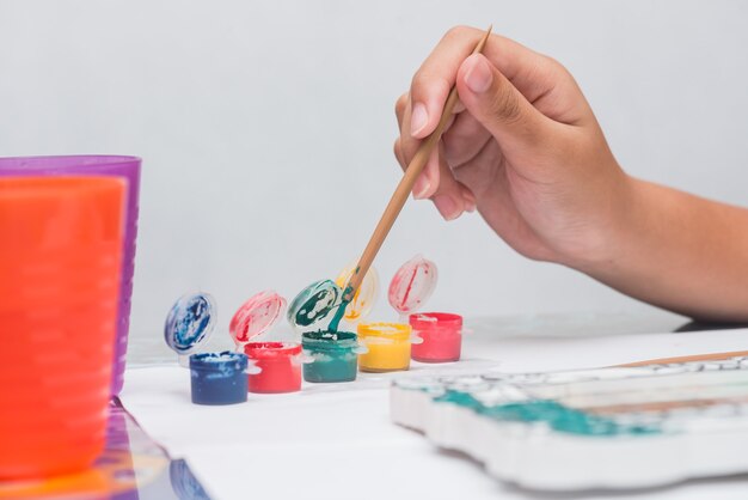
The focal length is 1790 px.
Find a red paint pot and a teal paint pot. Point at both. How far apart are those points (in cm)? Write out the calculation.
Red paint pot: at (274, 366), depth: about 77.7 cm
Teal paint pot: at (330, 355), depth: about 80.0 cm
Offset in the image plane: about 2.4 cm
Depth offset = 80.0 - 77.7 = 2.3 cm
Total distance = sqrt(offset in the image plane^2 + depth offset^2) = sqrt(2.4^2 + 2.3^2) = 3.3 cm
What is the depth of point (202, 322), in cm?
78.9
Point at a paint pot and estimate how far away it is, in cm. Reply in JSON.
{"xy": [425, 324], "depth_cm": 84.9}
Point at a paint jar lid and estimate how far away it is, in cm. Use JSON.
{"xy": [190, 322], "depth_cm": 78.4}
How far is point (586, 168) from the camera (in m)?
0.943
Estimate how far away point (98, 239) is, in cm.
60.9
